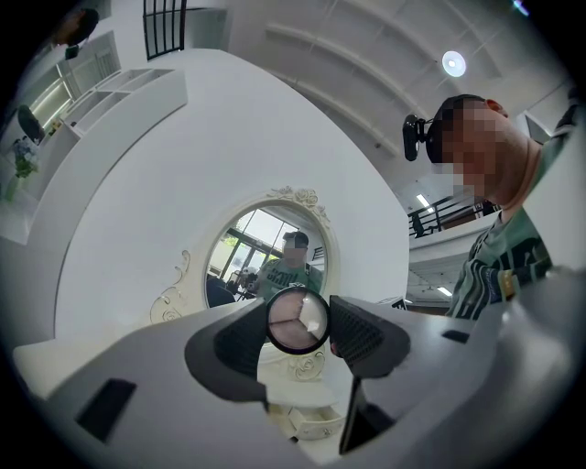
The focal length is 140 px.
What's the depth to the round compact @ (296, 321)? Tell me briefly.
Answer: It's roughly 8.2 cm from the lens.
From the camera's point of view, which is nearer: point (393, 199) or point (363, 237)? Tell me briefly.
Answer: Point (363, 237), it seems.
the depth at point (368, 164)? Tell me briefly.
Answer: About 97.4 cm from the camera.
